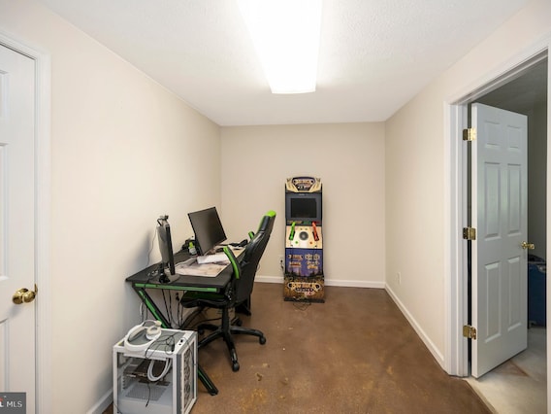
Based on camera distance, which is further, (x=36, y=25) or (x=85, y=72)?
(x=85, y=72)

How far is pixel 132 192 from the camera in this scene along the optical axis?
182 centimetres

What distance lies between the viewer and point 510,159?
196 centimetres

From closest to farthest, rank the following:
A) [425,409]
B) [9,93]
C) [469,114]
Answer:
[9,93], [425,409], [469,114]

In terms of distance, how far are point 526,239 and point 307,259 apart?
2.09 meters

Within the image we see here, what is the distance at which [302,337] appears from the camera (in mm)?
2368

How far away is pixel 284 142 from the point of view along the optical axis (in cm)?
366

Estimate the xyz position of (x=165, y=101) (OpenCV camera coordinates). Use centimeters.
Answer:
(-105, -100, 223)

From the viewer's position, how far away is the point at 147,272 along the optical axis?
6.13 feet

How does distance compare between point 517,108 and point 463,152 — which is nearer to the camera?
point 463,152

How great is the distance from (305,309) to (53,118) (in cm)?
289

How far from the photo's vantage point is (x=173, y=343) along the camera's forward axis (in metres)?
1.48

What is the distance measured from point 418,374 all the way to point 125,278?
7.79ft

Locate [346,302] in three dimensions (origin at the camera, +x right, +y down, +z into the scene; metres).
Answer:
(0.93, 1.25, 3.14)

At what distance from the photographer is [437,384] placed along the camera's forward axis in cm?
179

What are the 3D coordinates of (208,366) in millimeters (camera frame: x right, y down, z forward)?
(-558, 1314, 1941)

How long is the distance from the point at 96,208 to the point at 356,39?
6.48ft

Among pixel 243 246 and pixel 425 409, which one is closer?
pixel 425 409

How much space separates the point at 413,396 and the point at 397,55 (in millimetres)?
2406

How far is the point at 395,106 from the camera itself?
2.82 m

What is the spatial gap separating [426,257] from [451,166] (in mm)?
886

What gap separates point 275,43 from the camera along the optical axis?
147 centimetres

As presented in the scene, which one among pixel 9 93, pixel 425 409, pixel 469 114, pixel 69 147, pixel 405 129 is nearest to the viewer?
pixel 9 93
